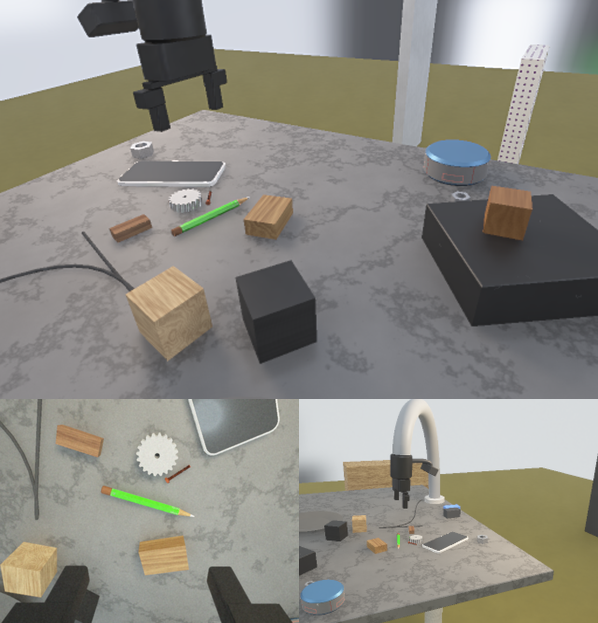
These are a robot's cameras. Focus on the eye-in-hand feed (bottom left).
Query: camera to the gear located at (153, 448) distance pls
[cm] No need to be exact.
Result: 19cm.
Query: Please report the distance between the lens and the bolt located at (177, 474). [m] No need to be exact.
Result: 0.21m.
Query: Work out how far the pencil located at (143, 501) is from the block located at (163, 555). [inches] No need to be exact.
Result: 3in.
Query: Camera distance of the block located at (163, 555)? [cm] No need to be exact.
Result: 24cm.
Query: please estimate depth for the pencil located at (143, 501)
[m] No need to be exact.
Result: 0.22m.
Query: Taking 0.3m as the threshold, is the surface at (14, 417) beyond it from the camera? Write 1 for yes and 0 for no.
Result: 0
